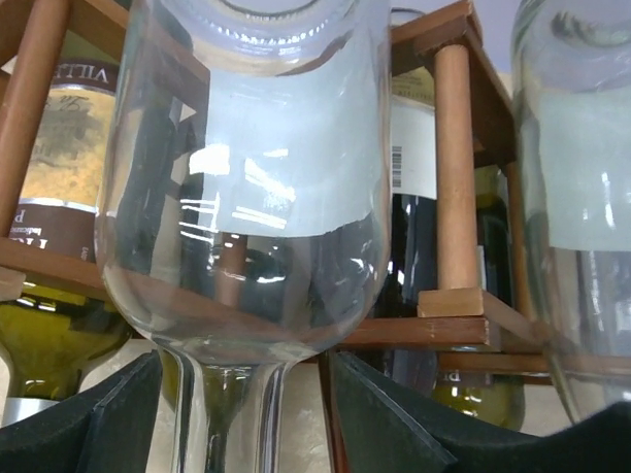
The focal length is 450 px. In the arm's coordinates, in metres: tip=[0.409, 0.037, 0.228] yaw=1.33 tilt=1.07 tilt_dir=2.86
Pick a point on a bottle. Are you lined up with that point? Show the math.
Bottle: at (55, 332)
Where the gripper would land if it went straight down: (246, 363)
Error right in the picture ~ -0.077 m
Error up in the picture ~ 0.016 m
Picture right, in the arm's axes = (cos(yaw), sin(yaw)) = (cos(1.33), sin(1.33)) = (0.238, 0.971)
Picture up, in the arm's axes = (-sin(yaw), cos(yaw)) = (-0.971, 0.238)
Move = error right * picture right + error up * picture up = -0.077 * (0.238, 0.971) + 0.016 * (-0.971, 0.238) = (-0.034, -0.071) m
Target = tip + move = (0.409, 0.037) + (-0.034, -0.071) = (0.375, -0.034) m
Distance to move = sqrt((-0.034)**2 + (-0.071)**2) = 0.079 m
Lined up (within 0.02 m)? 0.079 >= 0.02, so no
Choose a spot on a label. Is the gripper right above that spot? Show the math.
Label: at (413, 128)
Where the gripper would land if it went straight down: (246, 363)
Error right in the picture ~ 0.080 m
Error up in the picture ~ 0.109 m
Picture right, in the arm's axes = (cos(yaw), sin(yaw)) = (cos(1.33), sin(1.33)) = (0.238, 0.971)
Picture up, in the arm's axes = (-sin(yaw), cos(yaw)) = (-0.971, 0.238)
Move = error right * picture right + error up * picture up = 0.080 * (0.238, 0.971) + 0.109 * (-0.971, 0.238) = (-0.087, 0.104) m
Target = tip + move = (0.409, 0.037) + (-0.087, 0.104) = (0.322, 0.141) m
Distance to move = sqrt((-0.087)**2 + 0.104**2) = 0.136 m
Lined up (within 0.02 m)? 0.136 >= 0.02, so no
